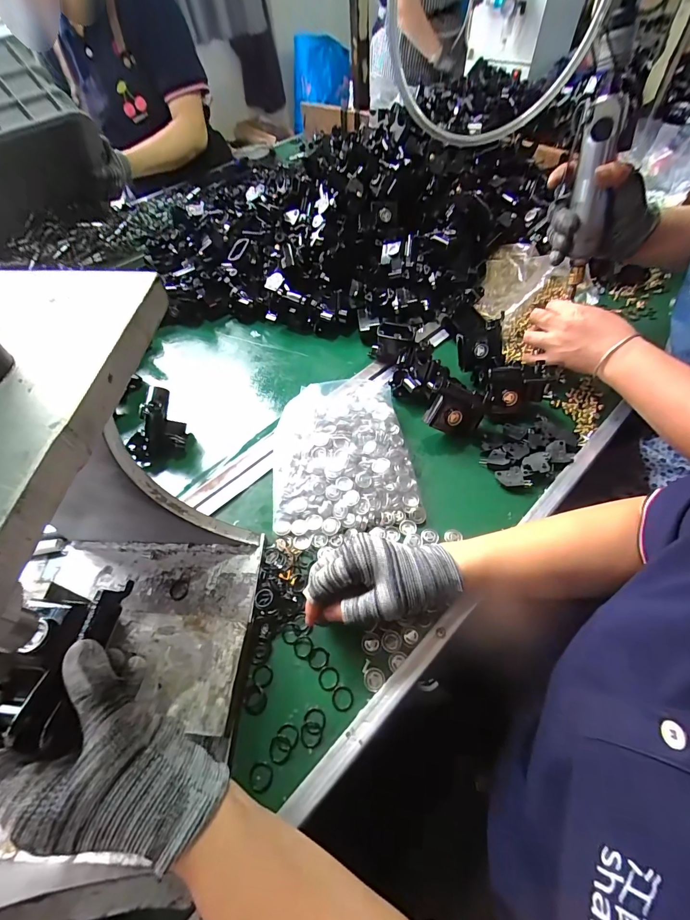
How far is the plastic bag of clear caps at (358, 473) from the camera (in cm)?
44.9
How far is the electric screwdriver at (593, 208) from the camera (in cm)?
43.4
